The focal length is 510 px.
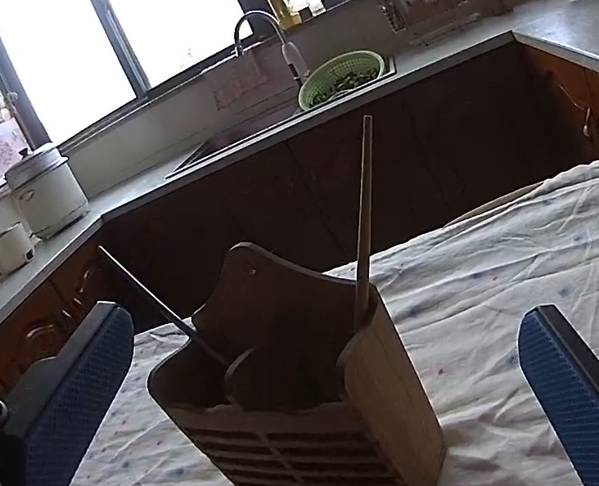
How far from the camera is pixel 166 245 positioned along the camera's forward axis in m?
1.647

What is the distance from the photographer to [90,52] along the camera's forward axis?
2.156 metres

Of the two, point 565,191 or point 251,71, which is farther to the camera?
point 251,71

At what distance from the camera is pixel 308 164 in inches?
56.83

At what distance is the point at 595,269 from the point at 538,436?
0.173m

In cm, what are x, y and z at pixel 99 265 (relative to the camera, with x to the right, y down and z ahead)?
(-65.6, 8.9, 157.2)

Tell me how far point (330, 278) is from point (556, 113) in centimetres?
107.2

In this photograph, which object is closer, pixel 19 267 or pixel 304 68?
pixel 19 267

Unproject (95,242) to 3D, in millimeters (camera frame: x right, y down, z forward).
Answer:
(-678, 15, 1587)

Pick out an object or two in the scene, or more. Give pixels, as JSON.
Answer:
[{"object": "wooden chopstick", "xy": [363, 209]}]

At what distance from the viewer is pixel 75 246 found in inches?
58.58

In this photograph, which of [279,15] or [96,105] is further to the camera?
[96,105]

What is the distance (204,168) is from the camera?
149.5 cm

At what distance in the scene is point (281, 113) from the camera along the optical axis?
5.752ft

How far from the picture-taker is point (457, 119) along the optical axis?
4.279ft

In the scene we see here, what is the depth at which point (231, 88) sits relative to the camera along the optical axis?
6.309 feet

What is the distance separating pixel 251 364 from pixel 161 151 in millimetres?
1982

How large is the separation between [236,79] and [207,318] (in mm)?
1718
